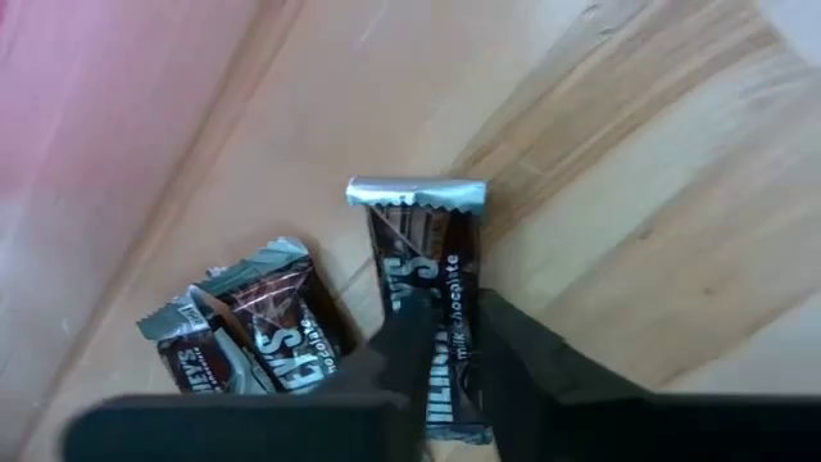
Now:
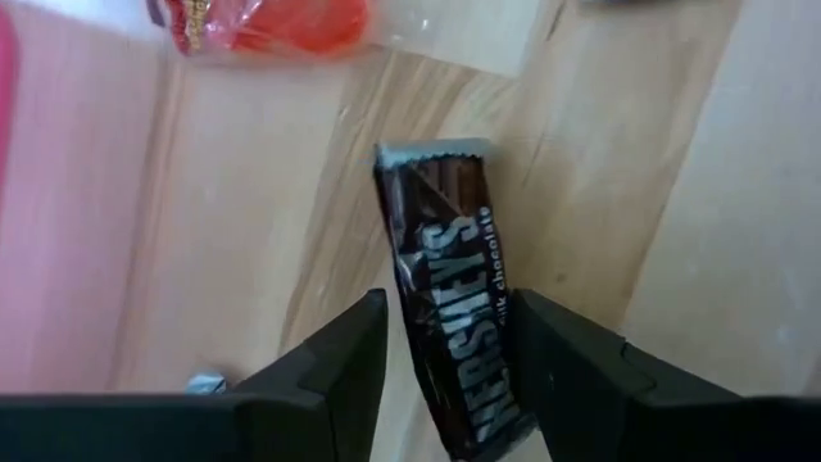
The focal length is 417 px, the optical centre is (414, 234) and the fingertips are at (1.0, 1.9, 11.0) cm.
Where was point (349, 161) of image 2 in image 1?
[563, 82]
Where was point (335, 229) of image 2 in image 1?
[508, 150]
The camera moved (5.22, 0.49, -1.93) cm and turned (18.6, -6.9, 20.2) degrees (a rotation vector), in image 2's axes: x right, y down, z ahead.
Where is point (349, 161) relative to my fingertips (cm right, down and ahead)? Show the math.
In image 1: (563, 82)
Lens distortion: small
Corrected for the turn = (563, 82) rotated by (-18.6, 6.9, -20.2) degrees = (570, 170)
Disparity in x = 570 - 349 = 221 px
Pixels from centre = 570 - 414 = 156 px
Depth = (focal length × move right - pixels from centre × move ahead) / disparity = (417 × 5.22 - 156 × (-1.93)) / 221 = (2176.74 - (-301.08)) / 221 = 2477.82 / 221 = 11.2 cm
Right of the camera = (x - centre x) × depth / focal length = (349 - 414) × 11.2 / 417 = -1.7 cm
Down from the camera = (y - centre y) × depth / focal length = (161 - 234) × 11.2 / 417 = -2.0 cm
Offset = (right, down, depth) - fingertips = (-1.7, -2.0, 11.2) - (1.0, 1.9, 11.0) = (-2.7, -3.9, 0.2) cm
Would closing now pinch that exact spot? no
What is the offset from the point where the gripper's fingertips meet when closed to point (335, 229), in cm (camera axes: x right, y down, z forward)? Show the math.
In image 1: (508, 150)
Lens distortion: small
Corrected for the turn = (508, 150) rotated by (-18.6, 6.9, -20.2) degrees = (547, 247)
Disparity in x = 547 - 335 = 212 px
Pixels from centre = 547 - 414 = 133 px
Depth = (focal length × move right - pixels from centre × move ahead) / disparity = (417 × 5.22 - 133 × (-1.93)) / 212 = (2176.74 - (-256.69)) / 212 = 2433.43 / 212 = 11.5 cm
Right of the camera = (x - centre x) × depth / focal length = (335 - 414) × 11.5 / 417 = -2.2 cm
Down from the camera = (y - centre y) × depth / focal length = (229 - 234) × 11.5 / 417 = -0.1 cm
Offset = (right, down, depth) - fingertips = (-2.2, -0.1, 11.5) - (1.0, 1.9, 11.0) = (-3.2, -2.0, 0.5) cm
Would closing now pinch that exact spot? maybe
